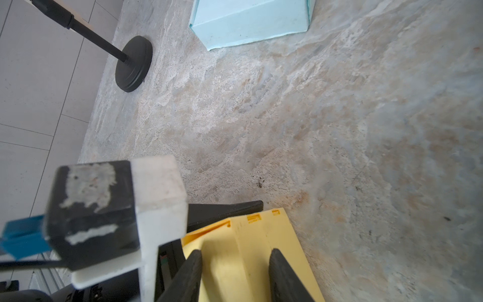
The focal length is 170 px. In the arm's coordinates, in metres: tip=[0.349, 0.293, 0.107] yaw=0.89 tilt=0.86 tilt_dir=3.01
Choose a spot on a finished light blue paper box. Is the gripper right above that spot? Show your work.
Finished light blue paper box: at (225, 22)
Spot straight below the gripper: (230, 259)
Error right in the image: about -0.038 m
Error up in the image: about 0.236 m
Image right, in the arm's axes = (cos(yaw), sin(yaw)) = (cos(0.89), sin(0.89)) = (0.629, 0.777)
Image up, in the arm's axes = (-sin(yaw), cos(yaw)) = (-0.777, 0.629)
Move = error right * image right + error up * image up = -0.038 * (0.629, 0.777) + 0.236 * (-0.777, 0.629) = (-0.207, 0.119) m
Target = tip + move = (0.349, 0.293) + (-0.207, 0.119) = (0.142, 0.412) m
Length of the move = sqrt((-0.207)^2 + 0.119^2) = 0.239 m
Lined up (within 0.02 m)? 0.239 >= 0.02, so no
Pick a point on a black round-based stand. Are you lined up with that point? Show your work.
Black round-based stand: at (131, 70)
Spot straight below the gripper: (230, 259)
Error right in the image: about -0.277 m
Error up in the image: about 0.284 m
Image right, in the arm's axes = (cos(yaw), sin(yaw)) = (cos(0.89), sin(0.89)) = (0.629, 0.777)
Image up, in the arm's axes = (-sin(yaw), cos(yaw)) = (-0.777, 0.629)
Move = error right * image right + error up * image up = -0.277 * (0.629, 0.777) + 0.284 * (-0.777, 0.629) = (-0.395, -0.037) m
Target = tip + move = (0.349, 0.293) + (-0.395, -0.037) = (-0.046, 0.256) m
Length of the move = sqrt((-0.395)^2 + (-0.037)^2) = 0.397 m
Lined up (within 0.02 m)? 0.397 >= 0.02, so no
